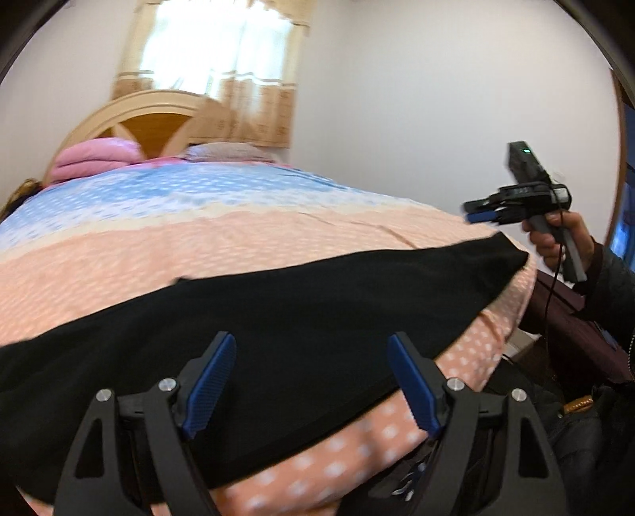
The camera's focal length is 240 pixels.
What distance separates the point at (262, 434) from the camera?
9.7 centimeters
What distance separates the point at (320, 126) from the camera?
183.3 centimeters
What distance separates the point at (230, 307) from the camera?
17.9 centimeters
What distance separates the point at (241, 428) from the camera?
9.9 centimeters
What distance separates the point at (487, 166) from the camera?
96.2 centimeters
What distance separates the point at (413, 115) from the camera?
122.5 centimeters
